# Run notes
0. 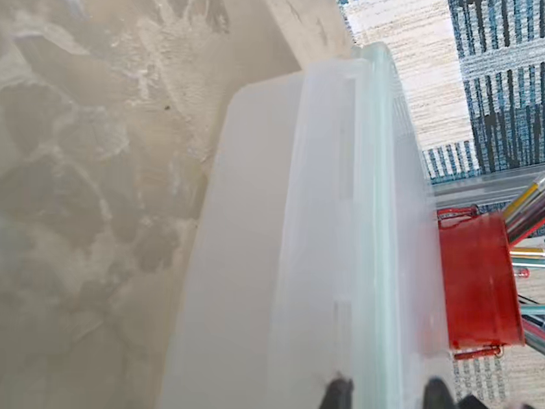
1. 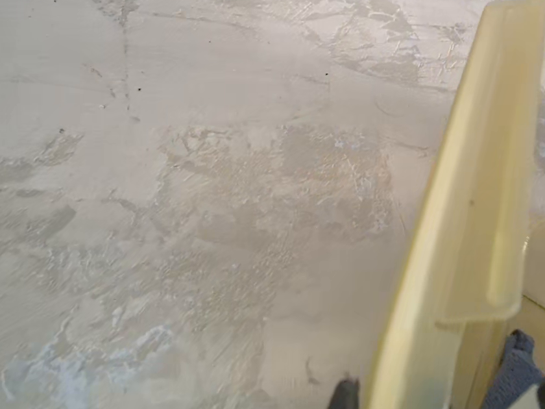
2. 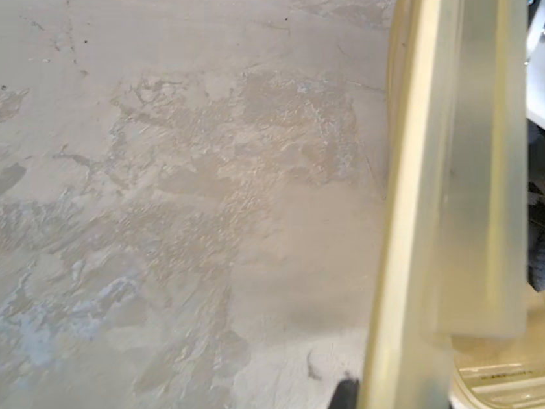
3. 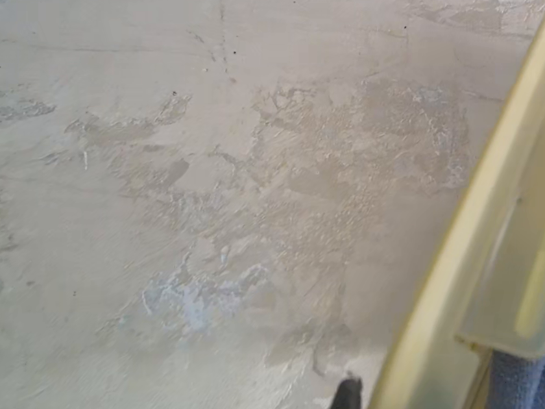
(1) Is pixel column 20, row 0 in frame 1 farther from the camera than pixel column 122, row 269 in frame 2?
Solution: Yes
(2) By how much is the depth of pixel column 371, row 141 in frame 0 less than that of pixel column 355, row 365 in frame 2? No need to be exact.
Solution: 4 inches
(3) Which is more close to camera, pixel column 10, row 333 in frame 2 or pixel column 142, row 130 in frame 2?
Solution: Pixel column 10, row 333 in frame 2
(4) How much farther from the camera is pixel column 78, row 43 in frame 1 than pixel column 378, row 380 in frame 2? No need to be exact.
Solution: 10 inches
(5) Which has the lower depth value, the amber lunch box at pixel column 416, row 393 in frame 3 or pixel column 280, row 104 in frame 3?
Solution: The amber lunch box at pixel column 416, row 393 in frame 3
